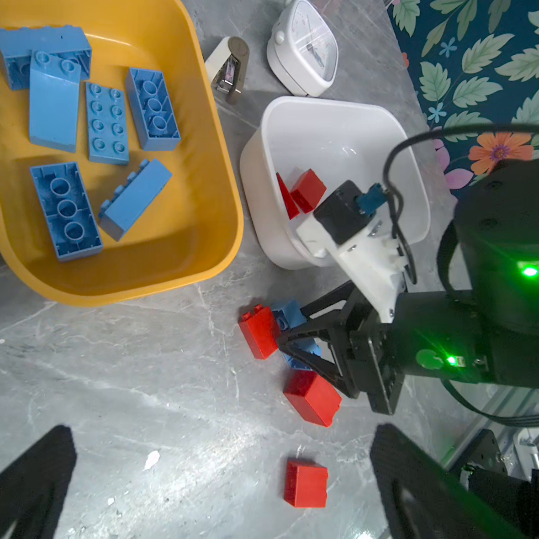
Prompt: On which side, left or right, of the fingers is the yellow tub located at x=108, y=293?
Response: left

Prompt: Compute the distance along the gripper's forward axis from the finger tips to the yellow tub located at x=108, y=293. Answer in centimeters.
Response: 9.5

